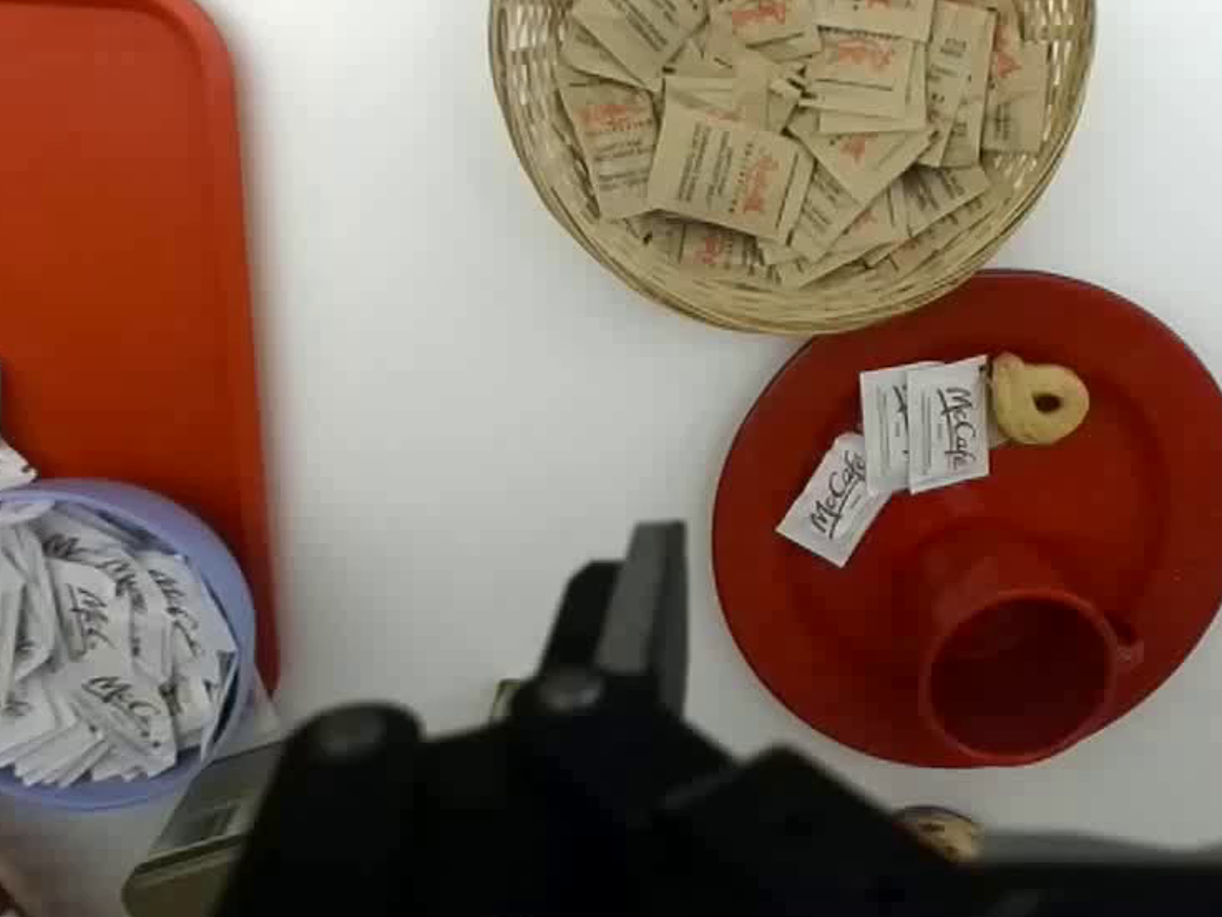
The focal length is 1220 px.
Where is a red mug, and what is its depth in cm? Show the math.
Location: (1025, 655)
Opposite edges: (911, 574), (1084, 735)
Span in pixels = √((1084 - 911)² + (735 - 574)²) = 236 px
Actual span ≈ 11.2 cm
Distance = focal length · actual span / span in pixels = 1220 · 11.2 / 236 = 57.9 cm
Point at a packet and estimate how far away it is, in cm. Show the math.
Location: (605, 107)
Opposite edges: (601, 84), (642, 210)
Span in pixels = √((642 - 601)² + (210 - 84)²) = 133 px
Actual span ≈ 5.4 cm
Distance = focal length · actual span / span in pixels = 1220 · 5.4 / 133 = 49.5 cm
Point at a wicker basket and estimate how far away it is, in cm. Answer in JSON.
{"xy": [862, 293], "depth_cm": 52.9}
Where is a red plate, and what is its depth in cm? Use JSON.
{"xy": [1121, 497], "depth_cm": 62.2}
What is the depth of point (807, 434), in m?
0.596
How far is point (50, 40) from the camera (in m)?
0.510
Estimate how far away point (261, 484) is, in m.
0.569
